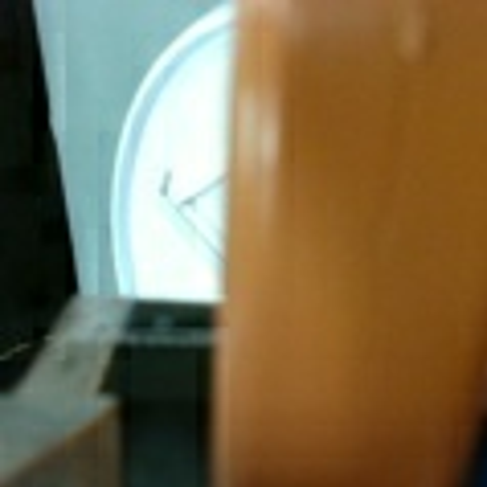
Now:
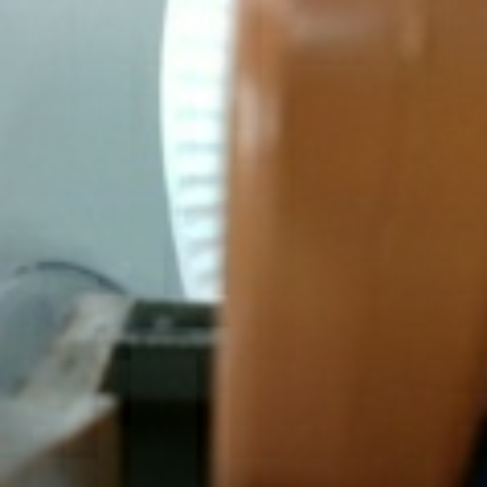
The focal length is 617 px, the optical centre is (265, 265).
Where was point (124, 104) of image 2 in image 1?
out of view
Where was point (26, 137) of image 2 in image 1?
out of view
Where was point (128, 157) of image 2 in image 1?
out of view
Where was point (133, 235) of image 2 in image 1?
out of view
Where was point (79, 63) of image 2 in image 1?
out of view
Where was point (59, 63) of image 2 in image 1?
out of view
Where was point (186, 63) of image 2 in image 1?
out of view
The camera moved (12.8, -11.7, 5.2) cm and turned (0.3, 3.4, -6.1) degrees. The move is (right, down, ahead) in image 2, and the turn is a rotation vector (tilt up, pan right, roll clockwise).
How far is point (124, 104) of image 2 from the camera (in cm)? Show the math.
Match in image 1: out of view, so can't triangulate
Depth ≈ 21.4 cm
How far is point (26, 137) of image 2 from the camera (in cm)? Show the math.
Match in image 1: out of view, so can't triangulate
Depth ≈ 26.4 cm
